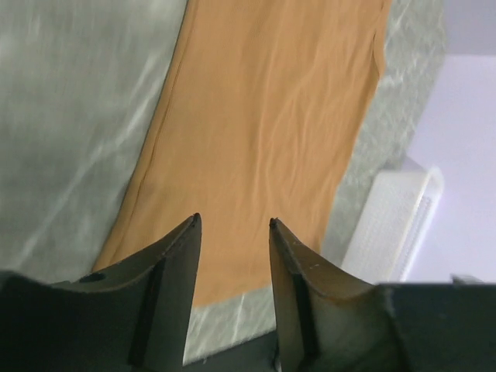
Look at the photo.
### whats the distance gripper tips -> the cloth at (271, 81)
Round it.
21 cm

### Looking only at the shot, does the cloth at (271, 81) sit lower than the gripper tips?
no

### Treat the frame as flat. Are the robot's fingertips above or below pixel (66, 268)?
above

